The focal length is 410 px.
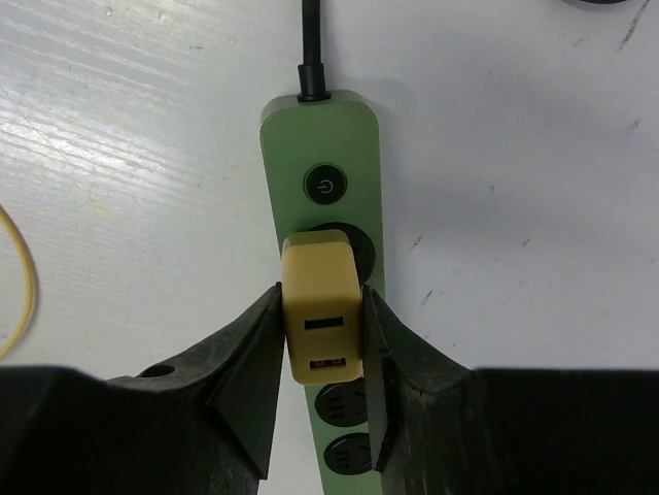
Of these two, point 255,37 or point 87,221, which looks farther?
point 87,221

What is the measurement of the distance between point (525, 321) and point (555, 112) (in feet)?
0.41

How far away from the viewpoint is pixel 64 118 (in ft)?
0.53

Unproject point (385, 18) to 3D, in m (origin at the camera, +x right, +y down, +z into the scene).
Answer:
(0.019, -0.090, 0.160)

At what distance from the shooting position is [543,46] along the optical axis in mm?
172

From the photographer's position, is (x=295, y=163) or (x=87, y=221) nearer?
(x=295, y=163)

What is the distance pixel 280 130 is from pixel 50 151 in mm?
101

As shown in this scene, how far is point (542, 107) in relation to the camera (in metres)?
0.18

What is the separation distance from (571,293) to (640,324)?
2.56 inches

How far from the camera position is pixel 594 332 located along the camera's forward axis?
0.26m

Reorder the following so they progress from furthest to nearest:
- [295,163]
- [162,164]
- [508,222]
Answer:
[508,222] → [162,164] → [295,163]

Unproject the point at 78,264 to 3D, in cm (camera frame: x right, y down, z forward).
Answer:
(-12.5, 0.9, 19.3)

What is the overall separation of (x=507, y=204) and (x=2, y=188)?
233 mm

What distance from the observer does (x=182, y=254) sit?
197 mm

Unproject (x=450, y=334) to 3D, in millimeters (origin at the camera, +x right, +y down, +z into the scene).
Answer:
(68, 54, 244)

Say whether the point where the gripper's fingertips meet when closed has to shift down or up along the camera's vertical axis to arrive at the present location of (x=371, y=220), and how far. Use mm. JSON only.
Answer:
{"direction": "up", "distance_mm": 29}

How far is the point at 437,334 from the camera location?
243 mm

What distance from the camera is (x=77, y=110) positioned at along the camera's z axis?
161mm

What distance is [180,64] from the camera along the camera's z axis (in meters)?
0.16

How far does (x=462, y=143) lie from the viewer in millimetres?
188

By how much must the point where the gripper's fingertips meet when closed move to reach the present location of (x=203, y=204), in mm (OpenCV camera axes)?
(-57, -37, 37)

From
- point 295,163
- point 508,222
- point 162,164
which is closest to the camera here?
point 295,163

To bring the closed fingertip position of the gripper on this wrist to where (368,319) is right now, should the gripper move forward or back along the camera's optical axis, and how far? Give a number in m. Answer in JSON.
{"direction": "back", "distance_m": 0.023}

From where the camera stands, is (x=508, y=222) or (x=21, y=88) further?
(x=508, y=222)

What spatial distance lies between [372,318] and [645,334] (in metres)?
0.25

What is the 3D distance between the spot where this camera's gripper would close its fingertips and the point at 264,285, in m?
0.07

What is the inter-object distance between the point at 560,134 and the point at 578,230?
0.06 meters
